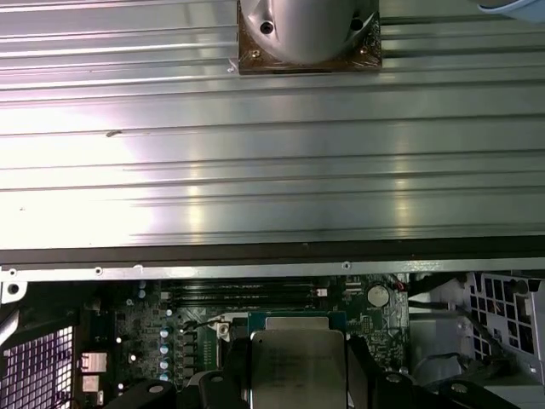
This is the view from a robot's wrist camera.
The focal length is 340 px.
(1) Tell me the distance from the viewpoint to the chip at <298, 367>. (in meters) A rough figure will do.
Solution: approx. 0.15 meters
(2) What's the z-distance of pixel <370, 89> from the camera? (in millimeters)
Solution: approx. 376 millimeters
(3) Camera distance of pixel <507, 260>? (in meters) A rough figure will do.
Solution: approx. 0.18 meters
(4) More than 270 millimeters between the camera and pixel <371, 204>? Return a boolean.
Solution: true
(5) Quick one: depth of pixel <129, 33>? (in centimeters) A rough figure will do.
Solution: approx. 40 centimeters
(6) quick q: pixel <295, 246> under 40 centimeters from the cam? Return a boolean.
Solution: true
